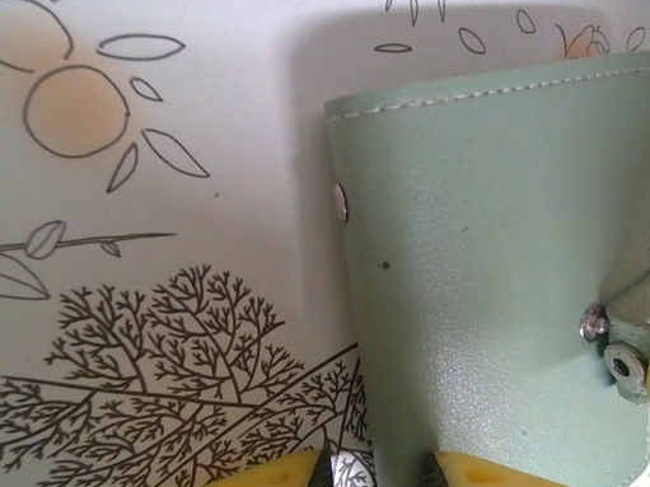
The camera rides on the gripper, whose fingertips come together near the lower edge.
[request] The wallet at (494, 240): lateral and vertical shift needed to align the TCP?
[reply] Approximately 2.0cm right and 4.2cm up.
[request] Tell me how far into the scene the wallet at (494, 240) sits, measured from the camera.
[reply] 8.6cm.
